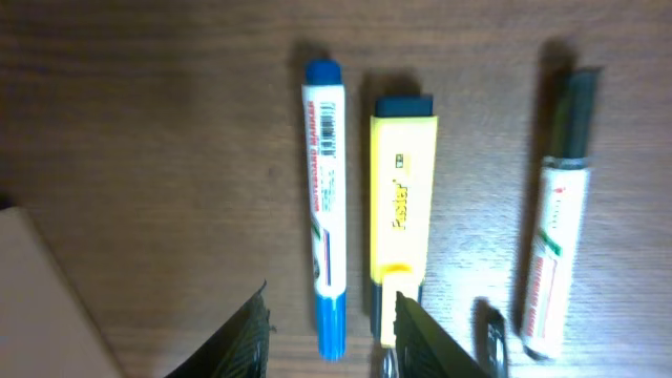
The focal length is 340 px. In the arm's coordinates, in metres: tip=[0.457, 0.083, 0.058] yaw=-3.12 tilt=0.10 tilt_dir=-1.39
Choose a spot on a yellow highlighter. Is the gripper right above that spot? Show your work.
Yellow highlighter: at (404, 122)
Spot straight below the gripper: (335, 228)
Offset right in the picture ≈ 0.026 m
Offset up in the picture ≈ 0.045 m
Picture right, in the arm's axes = (cos(yaw), sin(yaw)) = (cos(-3.12), sin(-3.12)) = (-1.000, -0.022)
Picture up, in the arm's axes = (-sin(yaw), cos(yaw)) = (0.022, -1.000)
Move = offset right · picture right + offset up · picture up = 0.026 · (-1.000, -0.022) + 0.045 · (0.022, -1.000) = (-0.025, -0.046) m
New position = tip + move = (0.457, 0.083) + (-0.025, -0.046) = (0.432, 0.037) m
Length of the move = √((-0.025)² + (-0.046)²) = 0.052 m
Lined up (within 0.02 m)? 0.052 ≥ 0.02, so no
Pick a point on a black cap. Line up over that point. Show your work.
Black cap: at (572, 120)
Spot straight below the gripper: (335, 228)
Offset right in the picture ≈ 0.090 m
Offset up in the picture ≈ 0.047 m
Picture right, in the arm's axes = (cos(yaw), sin(yaw)) = (cos(-3.12), sin(-3.12)) = (-1.000, -0.022)
Picture up, in the arm's axes = (-sin(yaw), cos(yaw)) = (0.022, -1.000)
Move = offset right · picture right + offset up · picture up = 0.090 · (-1.000, -0.022) + 0.047 · (0.022, -1.000) = (-0.089, -0.049) m
New position = tip + move = (0.457, 0.083) + (-0.089, -0.049) = (0.368, 0.034) m
Length of the move = √((-0.089)² + (-0.049)²) = 0.102 m
Lined up before moving (within 0.02 m)? 0.102 ≥ 0.02, so no
